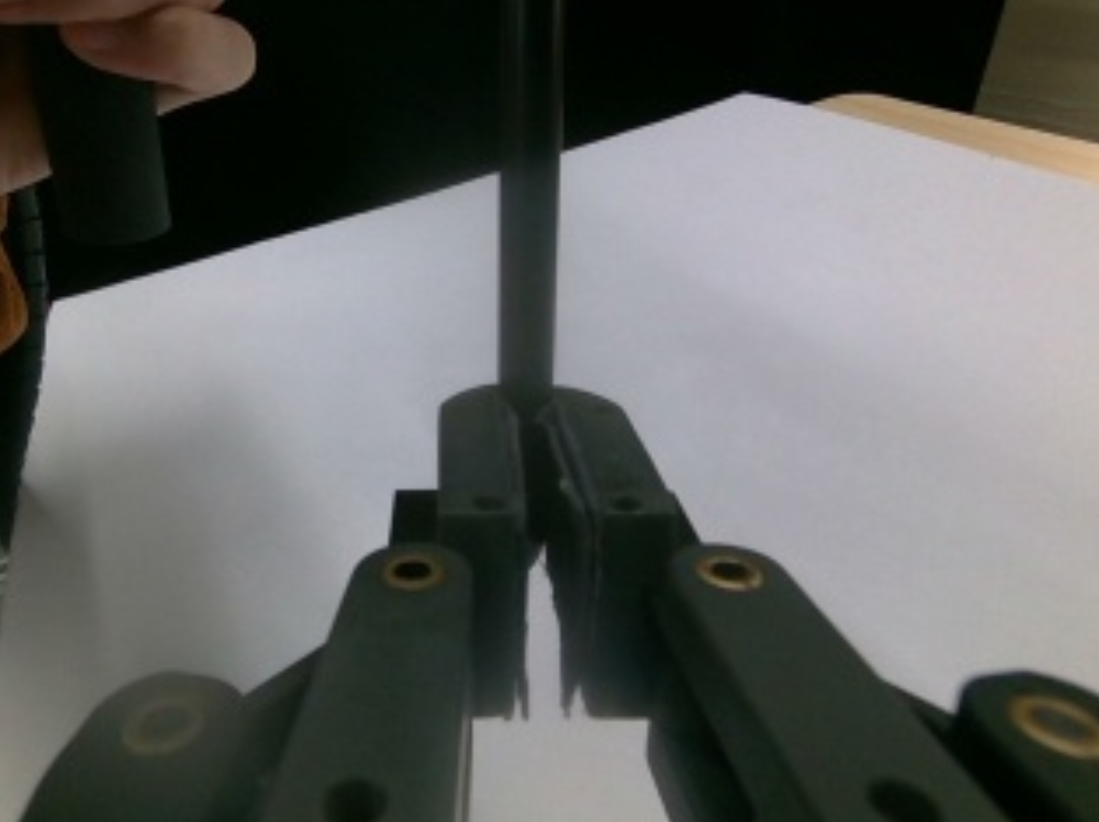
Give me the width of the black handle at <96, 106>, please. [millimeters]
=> The estimated width of the black handle at <96, 106> is 24 mm.
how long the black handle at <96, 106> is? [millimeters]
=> The longest visible dimension of the black handle at <96, 106> is 38 mm.
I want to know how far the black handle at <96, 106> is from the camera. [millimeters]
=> Measured from the camera, the black handle at <96, 106> is 162 mm away.
